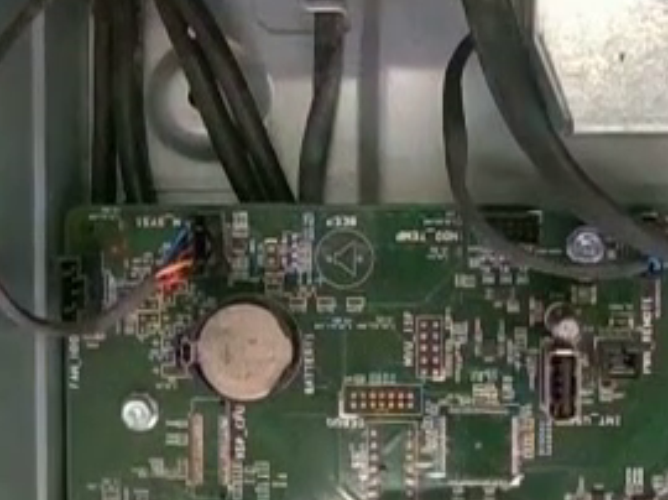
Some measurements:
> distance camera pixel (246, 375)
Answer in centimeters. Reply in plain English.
In camera coordinates, pixel (246, 375) has a depth of 20.6 cm.
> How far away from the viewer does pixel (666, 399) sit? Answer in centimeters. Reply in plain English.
Along the camera's viewing axis, pixel (666, 399) is 20.0 cm out.
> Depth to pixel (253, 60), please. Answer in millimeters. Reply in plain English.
The distance from the camera to pixel (253, 60) is 226 mm.
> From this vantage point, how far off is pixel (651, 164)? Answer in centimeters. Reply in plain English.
In camera coordinates, pixel (651, 164) has a depth of 21.1 cm.
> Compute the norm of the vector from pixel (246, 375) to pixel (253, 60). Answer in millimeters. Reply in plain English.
The 3D distance between pixel (246, 375) and pixel (253, 60) comes to 72 mm.
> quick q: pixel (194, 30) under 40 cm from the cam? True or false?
true
